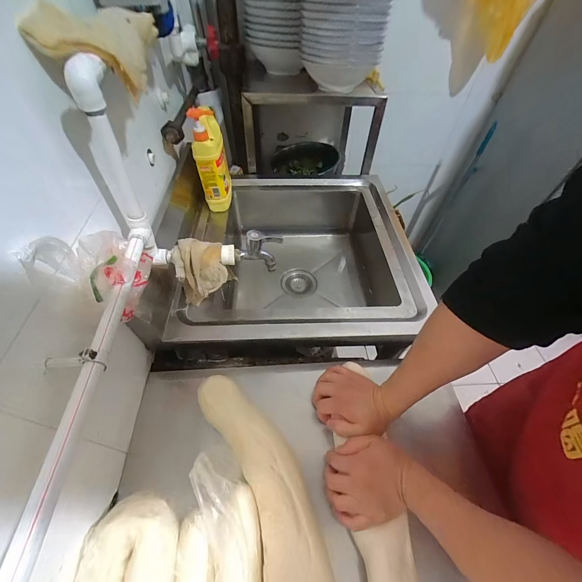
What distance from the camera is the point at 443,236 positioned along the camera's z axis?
1586mm

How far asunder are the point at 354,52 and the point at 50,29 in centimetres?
60.7

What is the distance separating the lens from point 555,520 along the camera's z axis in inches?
13.94

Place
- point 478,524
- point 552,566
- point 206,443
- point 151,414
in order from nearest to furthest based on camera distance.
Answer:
point 552,566, point 478,524, point 151,414, point 206,443

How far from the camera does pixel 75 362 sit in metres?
0.30

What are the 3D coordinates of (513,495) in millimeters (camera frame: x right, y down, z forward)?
(355, 327, 438)

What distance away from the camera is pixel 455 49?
1.03 meters

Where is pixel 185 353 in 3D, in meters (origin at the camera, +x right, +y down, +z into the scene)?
(-0.230, 0.138, 0.599)

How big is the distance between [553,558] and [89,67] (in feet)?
2.04

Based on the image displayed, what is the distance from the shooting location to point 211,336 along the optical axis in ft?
1.71

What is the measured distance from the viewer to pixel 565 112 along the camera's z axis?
1.19 meters

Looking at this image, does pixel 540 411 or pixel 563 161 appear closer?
pixel 540 411

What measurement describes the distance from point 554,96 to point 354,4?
120.4 centimetres

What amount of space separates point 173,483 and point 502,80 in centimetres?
174.3

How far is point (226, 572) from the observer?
0.33m

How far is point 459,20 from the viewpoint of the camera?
98.6cm

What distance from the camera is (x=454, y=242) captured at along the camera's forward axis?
159.8 centimetres

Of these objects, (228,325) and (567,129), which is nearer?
(228,325)

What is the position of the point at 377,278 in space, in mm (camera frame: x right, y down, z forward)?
(282, -41, 889)

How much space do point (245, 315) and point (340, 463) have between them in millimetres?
315

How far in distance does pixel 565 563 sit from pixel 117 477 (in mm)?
542

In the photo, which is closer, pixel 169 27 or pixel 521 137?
pixel 169 27

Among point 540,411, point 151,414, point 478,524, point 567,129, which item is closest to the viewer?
point 478,524
